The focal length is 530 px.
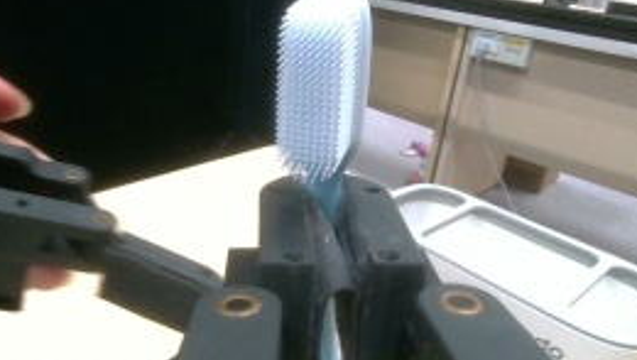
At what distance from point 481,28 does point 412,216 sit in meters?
1.341

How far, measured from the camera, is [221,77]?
60.55 inches

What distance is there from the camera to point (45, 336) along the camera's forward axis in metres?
0.329

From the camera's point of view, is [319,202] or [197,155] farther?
[197,155]

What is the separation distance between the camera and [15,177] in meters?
0.161

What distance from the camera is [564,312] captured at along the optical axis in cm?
23.6

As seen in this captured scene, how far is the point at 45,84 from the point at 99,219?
118.4 cm

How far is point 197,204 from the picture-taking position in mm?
509

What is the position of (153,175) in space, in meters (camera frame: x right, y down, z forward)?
(-0.474, -0.014, 1.488)

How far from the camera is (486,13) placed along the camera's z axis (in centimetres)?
113.9

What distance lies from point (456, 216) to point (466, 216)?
0.012 m

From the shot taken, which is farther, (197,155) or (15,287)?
(197,155)

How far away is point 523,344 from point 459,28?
161.7 centimetres

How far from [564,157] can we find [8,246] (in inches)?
61.41

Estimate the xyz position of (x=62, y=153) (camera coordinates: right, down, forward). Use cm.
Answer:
(-63.1, -6.7, 126.0)

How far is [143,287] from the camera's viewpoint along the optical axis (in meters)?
0.154

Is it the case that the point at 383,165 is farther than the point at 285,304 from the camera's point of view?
Yes

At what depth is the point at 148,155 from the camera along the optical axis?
4.768 ft

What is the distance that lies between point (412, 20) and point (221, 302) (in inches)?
67.44

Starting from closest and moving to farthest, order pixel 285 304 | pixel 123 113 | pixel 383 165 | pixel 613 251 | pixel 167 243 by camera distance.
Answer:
1. pixel 285 304
2. pixel 167 243
3. pixel 123 113
4. pixel 613 251
5. pixel 383 165

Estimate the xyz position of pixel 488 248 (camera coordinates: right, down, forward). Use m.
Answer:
(0.100, 0.041, 0.327)

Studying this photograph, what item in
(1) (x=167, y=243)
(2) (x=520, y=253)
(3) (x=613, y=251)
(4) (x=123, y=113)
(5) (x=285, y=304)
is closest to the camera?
(5) (x=285, y=304)

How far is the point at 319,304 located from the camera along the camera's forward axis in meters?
0.080
